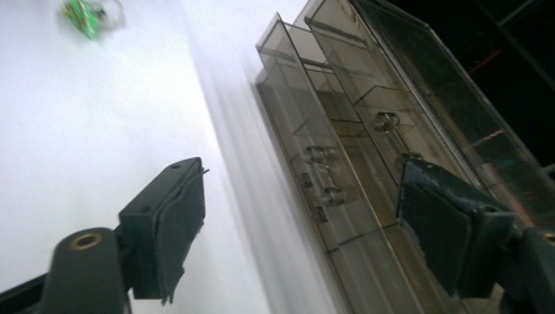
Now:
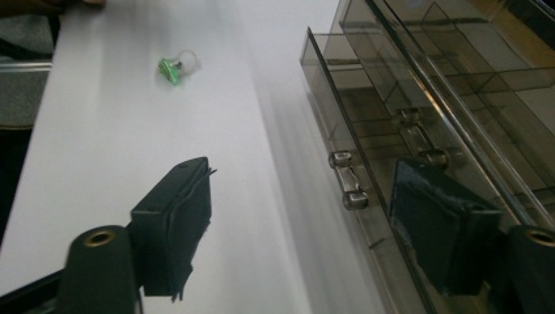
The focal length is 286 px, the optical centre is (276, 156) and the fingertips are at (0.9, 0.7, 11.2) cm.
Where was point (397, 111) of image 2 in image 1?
[378, 114]
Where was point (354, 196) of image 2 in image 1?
[334, 192]
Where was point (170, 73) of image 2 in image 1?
[87, 22]
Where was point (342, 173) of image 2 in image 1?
[318, 169]
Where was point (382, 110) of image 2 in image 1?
[340, 112]
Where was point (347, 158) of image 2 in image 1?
[322, 155]
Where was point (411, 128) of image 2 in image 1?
[389, 131]
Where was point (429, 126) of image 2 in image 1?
[405, 131]
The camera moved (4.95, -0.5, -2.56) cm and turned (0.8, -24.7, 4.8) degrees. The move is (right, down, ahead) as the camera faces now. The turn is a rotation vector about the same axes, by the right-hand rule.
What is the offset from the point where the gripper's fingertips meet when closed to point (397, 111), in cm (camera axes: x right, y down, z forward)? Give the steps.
Same point in image 1: (378, 114)
Lens distortion: small
Corrected for the turn = (378, 114) rotated by (-0.8, 24.7, -4.8) degrees = (549, 88)
Parallax in x = 549 − 397 = 152 px
Pixels from centre = 549 − 276 = 273 px
Depth = (focal length × move right − pixels from centre × move ahead) / parallax = (286 × 4.95 − 273 × (-2.56)) / 152 = (1415.7 − (-698.88)) / 152 = 2114.58 / 152 = 13.9 cm
Right of the camera = (x − centre x) × depth / focal length = (397 − 276) × 13.9 / 286 = 5.9 cm
Down from the camera = (y − centre y) × depth / focal length = (111 − 156) × 13.9 / 286 = -2.2 cm
Offset = (right, down, depth) − fingertips = (5.9, -2.2, 13.9) − (0.9, 0.7, 11.2) = (5.0, -2.9, 2.7) cm
Between the fingers? no
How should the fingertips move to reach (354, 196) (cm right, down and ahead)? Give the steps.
Same point in image 1: (334, 192)
Lens distortion: small
Corrected for the turn = (334, 192) rotated by (-0.8, 24.7, -4.8) degrees = (489, 192)
Parallax in x = 489 − 354 = 135 px
Pixels from centre = 489 − 276 = 213 px
Depth = (focal length × move right − pixels from centre × move ahead) / parallax = (286 × 4.95 − 213 × (-2.56)) / 135 = (1415.7 − (-545.28)) / 135 = 1960.98 / 135 = 14.5 cm
Right of the camera = (x − centre x) × depth / focal length = (354 − 276) × 14.5 / 286 = 4.0 cm
Down from the camera = (y − centre y) × depth / focal length = (196 − 156) × 14.5 / 286 = 2.0 cm
Offset = (right, down, depth) − fingertips = (4.0, 2.0, 14.5) − (0.9, 0.7, 11.2) = (3.1, 1.3, 3.3) cm
Between the fingers? no
